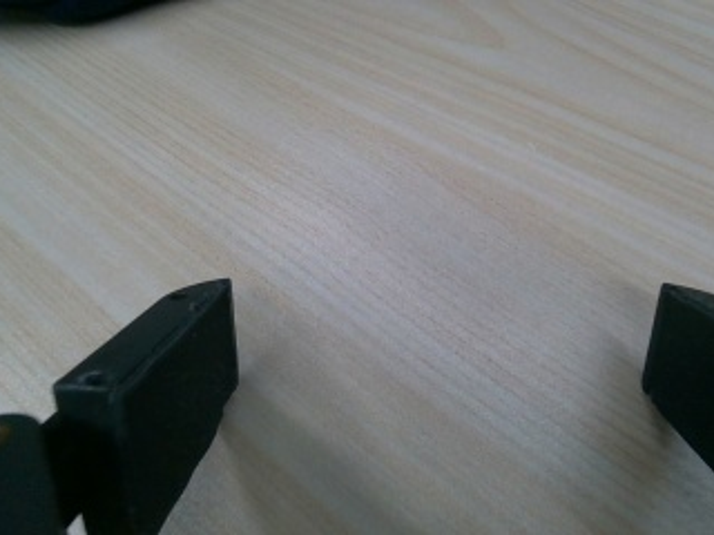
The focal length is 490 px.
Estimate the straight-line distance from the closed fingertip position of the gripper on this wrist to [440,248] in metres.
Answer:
0.012

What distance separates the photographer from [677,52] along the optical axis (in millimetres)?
142

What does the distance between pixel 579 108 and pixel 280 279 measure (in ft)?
0.317

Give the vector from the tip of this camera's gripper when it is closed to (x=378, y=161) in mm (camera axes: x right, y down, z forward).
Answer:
(-11, -35, 18)

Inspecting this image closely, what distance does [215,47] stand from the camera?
0.508 feet

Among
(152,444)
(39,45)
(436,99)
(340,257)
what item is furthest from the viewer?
(39,45)

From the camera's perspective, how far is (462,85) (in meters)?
0.141

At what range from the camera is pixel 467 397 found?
0.099 meters

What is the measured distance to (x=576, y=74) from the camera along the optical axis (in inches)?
5.52

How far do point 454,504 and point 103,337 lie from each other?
8.3cm

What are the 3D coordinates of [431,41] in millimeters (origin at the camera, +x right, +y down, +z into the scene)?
(24, -71, 151)

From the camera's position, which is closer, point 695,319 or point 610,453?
point 695,319

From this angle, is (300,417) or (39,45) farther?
(39,45)

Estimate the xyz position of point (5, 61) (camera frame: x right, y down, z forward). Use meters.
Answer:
(-0.109, -0.064, 0.158)

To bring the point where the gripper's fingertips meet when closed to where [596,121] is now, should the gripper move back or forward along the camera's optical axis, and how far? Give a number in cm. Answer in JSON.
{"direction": "forward", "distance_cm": 2.0}

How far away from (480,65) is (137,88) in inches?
4.06

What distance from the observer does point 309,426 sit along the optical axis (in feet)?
0.326

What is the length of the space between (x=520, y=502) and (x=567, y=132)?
9.5 centimetres

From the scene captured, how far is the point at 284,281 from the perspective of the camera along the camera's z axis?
115mm

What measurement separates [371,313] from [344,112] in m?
0.062

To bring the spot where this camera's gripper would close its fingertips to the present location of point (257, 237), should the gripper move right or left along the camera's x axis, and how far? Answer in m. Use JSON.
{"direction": "left", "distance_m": 0.041}

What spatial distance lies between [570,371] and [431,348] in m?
0.030

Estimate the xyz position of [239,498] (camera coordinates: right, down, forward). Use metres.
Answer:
(-0.022, 0.044, 0.094)

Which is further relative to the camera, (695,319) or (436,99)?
(436,99)

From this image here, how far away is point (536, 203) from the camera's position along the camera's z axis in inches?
4.72

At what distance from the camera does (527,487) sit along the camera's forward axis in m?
0.090

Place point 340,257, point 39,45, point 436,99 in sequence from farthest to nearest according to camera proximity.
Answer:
point 39,45
point 436,99
point 340,257
